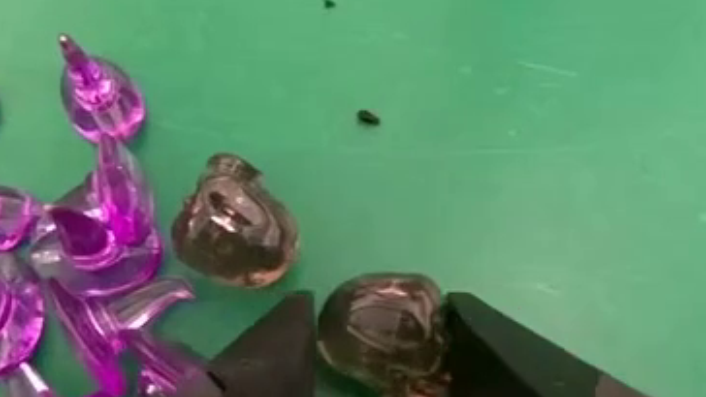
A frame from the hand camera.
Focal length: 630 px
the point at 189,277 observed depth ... 0.116 m.
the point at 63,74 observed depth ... 0.131 m.
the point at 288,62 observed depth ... 0.137 m.
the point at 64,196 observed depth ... 0.120 m.
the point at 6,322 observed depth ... 0.109 m.
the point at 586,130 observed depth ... 0.133 m.
